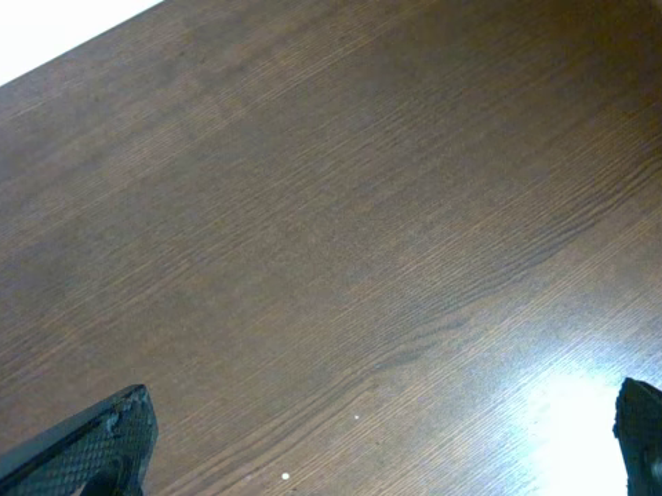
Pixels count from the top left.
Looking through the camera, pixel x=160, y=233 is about 41.2cm away.
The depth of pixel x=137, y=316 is 39.9cm.
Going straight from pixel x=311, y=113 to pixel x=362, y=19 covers 11.6cm.
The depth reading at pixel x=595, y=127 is 42.4cm.
